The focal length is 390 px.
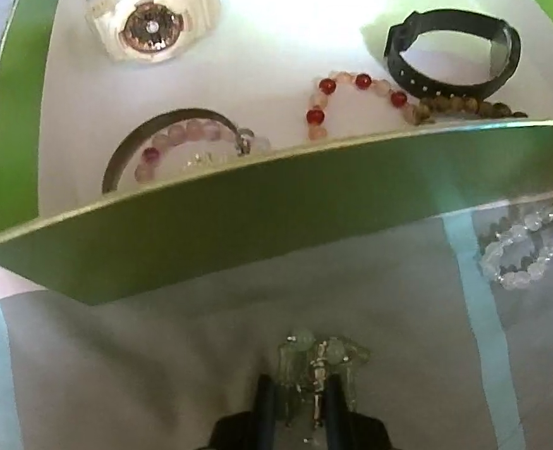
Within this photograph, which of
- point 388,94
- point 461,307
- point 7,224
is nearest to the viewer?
point 7,224

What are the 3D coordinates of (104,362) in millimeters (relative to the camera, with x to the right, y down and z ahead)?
(-64, 48, 127)

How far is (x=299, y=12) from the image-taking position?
0.196 m

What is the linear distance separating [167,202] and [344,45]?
0.149 metres

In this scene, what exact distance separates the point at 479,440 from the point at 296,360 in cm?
8.3

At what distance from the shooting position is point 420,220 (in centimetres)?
15.4

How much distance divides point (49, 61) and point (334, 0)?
157 millimetres

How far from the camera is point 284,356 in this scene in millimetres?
127

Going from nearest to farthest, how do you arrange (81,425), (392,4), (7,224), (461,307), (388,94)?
1. (7,224)
2. (81,425)
3. (461,307)
4. (388,94)
5. (392,4)

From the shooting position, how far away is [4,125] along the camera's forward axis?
0.093 m

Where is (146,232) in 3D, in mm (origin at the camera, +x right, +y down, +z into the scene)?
(-32, 1, 94)

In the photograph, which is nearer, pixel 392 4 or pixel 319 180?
pixel 319 180

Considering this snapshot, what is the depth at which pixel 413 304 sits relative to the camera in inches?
5.54

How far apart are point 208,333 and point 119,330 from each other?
0.112 ft

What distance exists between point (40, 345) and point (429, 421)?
0.154 m

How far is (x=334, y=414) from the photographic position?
0.301 ft

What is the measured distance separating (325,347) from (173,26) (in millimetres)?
154

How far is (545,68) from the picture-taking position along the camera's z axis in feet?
0.623

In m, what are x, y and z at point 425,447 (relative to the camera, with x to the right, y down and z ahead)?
(0.055, 0.081, 0.120)

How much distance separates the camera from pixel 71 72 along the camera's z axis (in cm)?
17.2

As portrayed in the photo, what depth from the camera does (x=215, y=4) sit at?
0.174 metres

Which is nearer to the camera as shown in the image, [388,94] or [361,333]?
[361,333]
